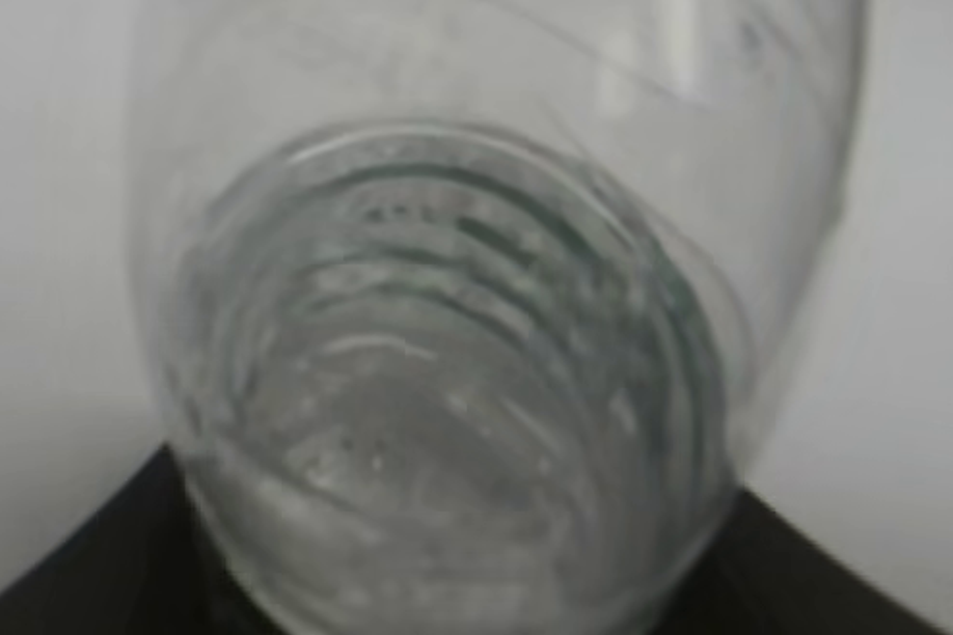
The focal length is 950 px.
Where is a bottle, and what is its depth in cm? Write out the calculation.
Location: (483, 273)
Edge pixels: (130, 233), (830, 233)
Size in the image = 830 - 130 = 700 px
Real size ~ 16.0 cm
Distance from the camera = focal length * real size / size in the image = 950 * 16.0 / 700 = 21.7 cm
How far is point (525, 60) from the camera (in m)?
0.277
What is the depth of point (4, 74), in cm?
23.4
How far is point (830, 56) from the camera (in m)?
0.276
